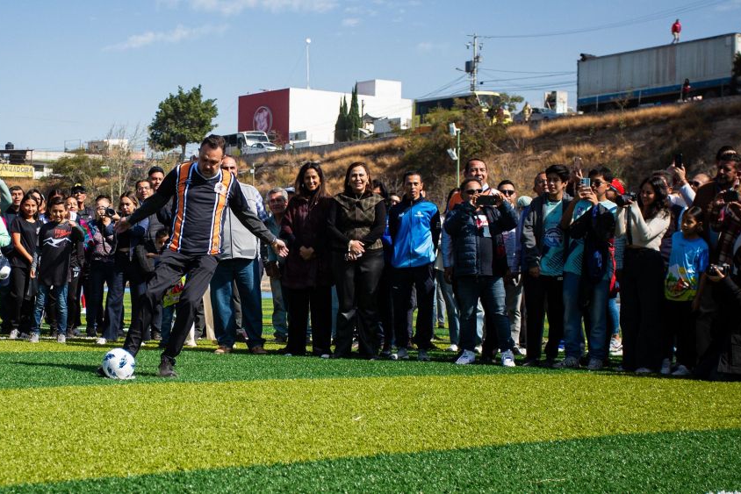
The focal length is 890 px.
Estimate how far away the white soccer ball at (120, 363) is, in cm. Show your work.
Opposite edges: (101, 364), (135, 363)
Physical span ≈ 30.3 cm
Apparent span = √((135 − 101)² + (364 − 363)²) = 34 px
Distance = focal length × physical span ÷ apparent span = 890 × 30.3 ÷ 34 = 793.1 cm
